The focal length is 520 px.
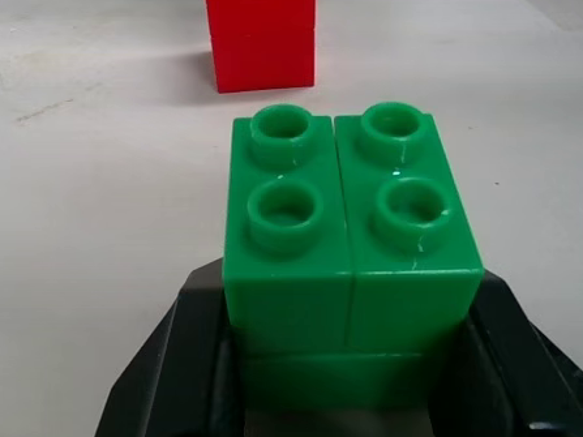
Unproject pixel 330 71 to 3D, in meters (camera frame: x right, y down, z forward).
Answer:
(0.012, -0.046, 0.164)

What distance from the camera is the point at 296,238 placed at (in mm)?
66

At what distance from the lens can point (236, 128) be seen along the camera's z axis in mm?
87

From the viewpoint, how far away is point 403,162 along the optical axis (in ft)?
0.259

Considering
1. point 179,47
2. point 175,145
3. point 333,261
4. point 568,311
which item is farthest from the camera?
point 179,47

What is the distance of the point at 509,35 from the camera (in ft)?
0.607

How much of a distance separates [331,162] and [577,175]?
0.079 meters

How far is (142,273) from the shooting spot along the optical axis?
3.90 inches

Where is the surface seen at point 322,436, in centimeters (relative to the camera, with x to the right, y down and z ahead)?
(0.5, 3.3, 7.6)

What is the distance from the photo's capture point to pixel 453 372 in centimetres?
7.5

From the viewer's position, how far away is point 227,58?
0.155m

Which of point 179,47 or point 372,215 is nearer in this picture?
point 372,215

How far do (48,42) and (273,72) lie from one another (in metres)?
0.084

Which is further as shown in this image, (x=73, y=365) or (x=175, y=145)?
(x=175, y=145)

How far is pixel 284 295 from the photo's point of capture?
0.067 meters

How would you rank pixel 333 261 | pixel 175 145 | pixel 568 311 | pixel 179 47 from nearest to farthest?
pixel 333 261, pixel 568 311, pixel 175 145, pixel 179 47

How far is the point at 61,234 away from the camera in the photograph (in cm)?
11.2

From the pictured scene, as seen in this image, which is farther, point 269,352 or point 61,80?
point 61,80

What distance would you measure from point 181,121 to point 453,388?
0.337ft

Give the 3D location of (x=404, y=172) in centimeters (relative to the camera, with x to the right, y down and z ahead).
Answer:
(1.7, -0.7, 7.8)

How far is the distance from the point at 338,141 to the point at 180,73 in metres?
0.097

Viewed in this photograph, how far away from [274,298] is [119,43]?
0.144m

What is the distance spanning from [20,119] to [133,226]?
0.063 m
